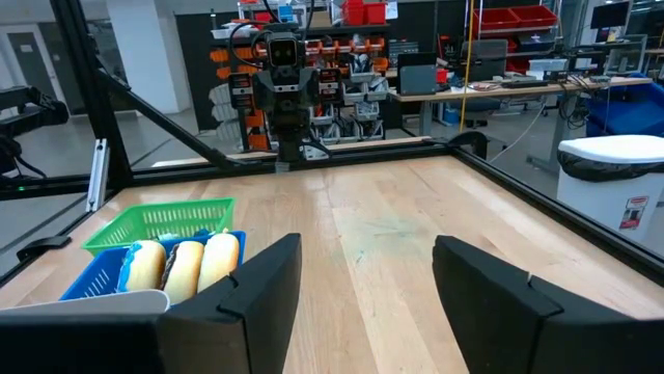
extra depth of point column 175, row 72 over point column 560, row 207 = 4719 mm
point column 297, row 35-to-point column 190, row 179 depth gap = 161 mm
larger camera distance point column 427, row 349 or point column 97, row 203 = point column 97, row 203
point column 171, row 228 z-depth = 464 mm
